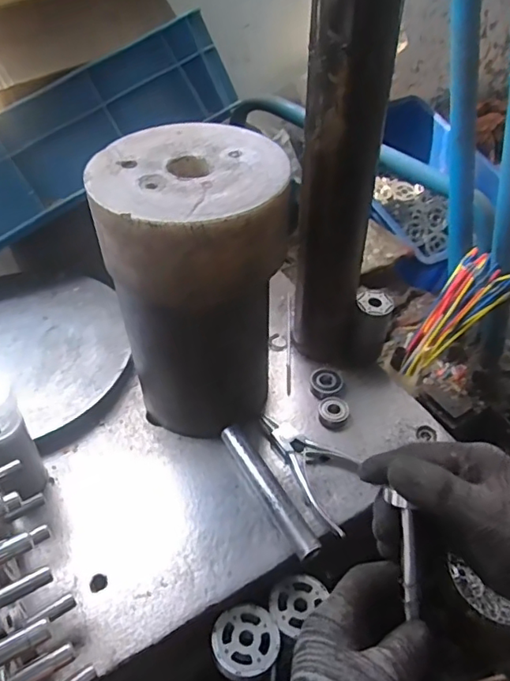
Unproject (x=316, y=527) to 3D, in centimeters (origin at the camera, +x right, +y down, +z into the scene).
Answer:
(5.4, 16.1, 46.5)

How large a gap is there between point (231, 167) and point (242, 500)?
0.281 metres

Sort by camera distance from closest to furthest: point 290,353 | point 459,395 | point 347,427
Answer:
point 347,427 → point 290,353 → point 459,395

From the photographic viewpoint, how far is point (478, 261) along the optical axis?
0.592 metres

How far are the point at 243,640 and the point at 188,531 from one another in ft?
0.310

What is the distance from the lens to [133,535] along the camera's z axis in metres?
0.460

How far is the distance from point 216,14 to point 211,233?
815 millimetres

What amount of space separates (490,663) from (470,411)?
388 millimetres

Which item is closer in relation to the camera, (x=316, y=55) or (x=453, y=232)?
(x=316, y=55)

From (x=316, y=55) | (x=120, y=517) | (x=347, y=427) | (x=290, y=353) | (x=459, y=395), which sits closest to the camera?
(x=316, y=55)

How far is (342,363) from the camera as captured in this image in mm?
603

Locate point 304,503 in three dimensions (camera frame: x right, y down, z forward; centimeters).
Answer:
(4.3, 14.4, 47.5)

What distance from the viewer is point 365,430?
1.744 ft

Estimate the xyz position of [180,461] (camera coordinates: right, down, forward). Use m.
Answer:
(-0.070, 0.114, 0.507)

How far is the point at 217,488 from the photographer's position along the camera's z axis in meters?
0.486

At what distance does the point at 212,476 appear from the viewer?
0.494 meters

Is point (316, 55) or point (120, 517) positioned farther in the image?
point (120, 517)

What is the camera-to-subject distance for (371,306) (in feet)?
1.814

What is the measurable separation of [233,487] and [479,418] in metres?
0.329

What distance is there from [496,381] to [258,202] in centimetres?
46.1

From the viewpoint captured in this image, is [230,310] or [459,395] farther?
[459,395]

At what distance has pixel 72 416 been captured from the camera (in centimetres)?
52.4

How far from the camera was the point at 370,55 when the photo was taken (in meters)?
0.386
